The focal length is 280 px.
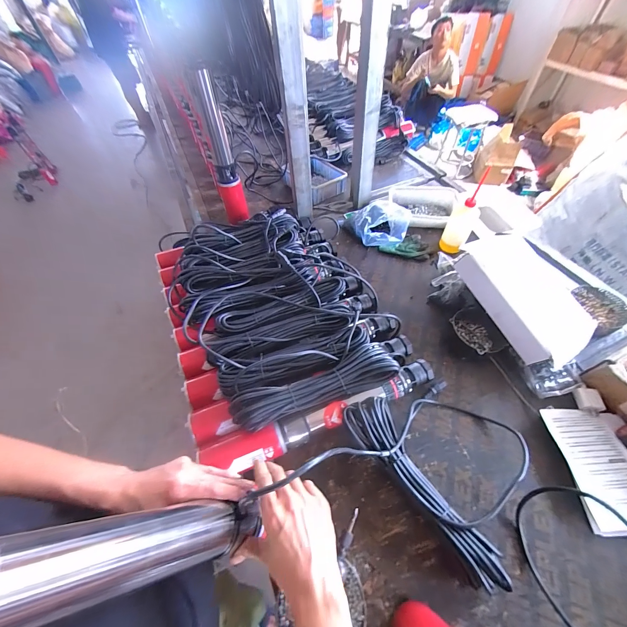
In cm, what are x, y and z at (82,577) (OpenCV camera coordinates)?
(-18.1, 20.6, 21.6)

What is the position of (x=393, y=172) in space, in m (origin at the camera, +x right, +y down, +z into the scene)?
(0.400, -0.703, 1.383)

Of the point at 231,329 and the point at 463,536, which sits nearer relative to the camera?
the point at 463,536

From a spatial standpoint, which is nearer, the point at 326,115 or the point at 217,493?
the point at 217,493

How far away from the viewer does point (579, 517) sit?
0.521 m

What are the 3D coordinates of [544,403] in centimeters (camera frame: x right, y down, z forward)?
(52.8, 20.6, 63.4)

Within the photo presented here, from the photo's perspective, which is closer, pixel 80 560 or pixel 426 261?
pixel 80 560

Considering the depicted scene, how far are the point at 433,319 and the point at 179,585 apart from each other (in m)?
0.744

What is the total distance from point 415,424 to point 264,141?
5.594 feet

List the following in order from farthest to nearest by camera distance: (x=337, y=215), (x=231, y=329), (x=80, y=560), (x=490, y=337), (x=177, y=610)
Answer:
(x=337, y=215) → (x=490, y=337) → (x=231, y=329) → (x=177, y=610) → (x=80, y=560)

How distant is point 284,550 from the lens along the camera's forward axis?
31.4 cm

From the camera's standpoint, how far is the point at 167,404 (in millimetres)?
1643

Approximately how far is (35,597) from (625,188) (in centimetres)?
200.0

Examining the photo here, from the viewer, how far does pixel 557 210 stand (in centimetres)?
152.1

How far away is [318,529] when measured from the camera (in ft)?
1.132

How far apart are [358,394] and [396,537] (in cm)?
26.2

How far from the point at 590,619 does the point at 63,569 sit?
0.750m

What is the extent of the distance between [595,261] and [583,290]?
76.7cm

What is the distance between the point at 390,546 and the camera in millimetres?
512

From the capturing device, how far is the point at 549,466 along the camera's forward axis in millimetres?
565

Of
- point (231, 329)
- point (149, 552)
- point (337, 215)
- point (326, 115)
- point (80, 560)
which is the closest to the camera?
point (80, 560)

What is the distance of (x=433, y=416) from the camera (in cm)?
63.6

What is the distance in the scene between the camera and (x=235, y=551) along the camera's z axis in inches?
14.32
